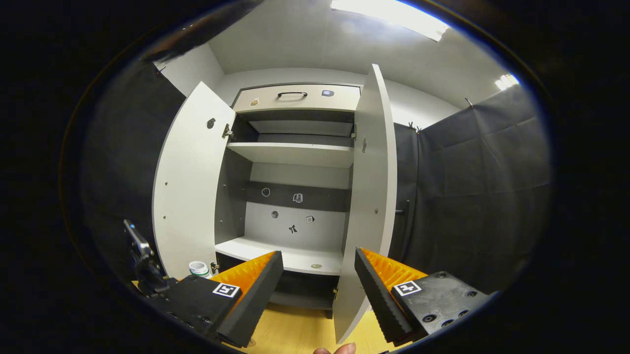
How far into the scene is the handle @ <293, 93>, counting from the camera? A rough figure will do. 21 inches
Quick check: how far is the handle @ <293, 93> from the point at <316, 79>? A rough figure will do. 60 inches
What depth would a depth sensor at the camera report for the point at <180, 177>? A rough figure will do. 12 inches
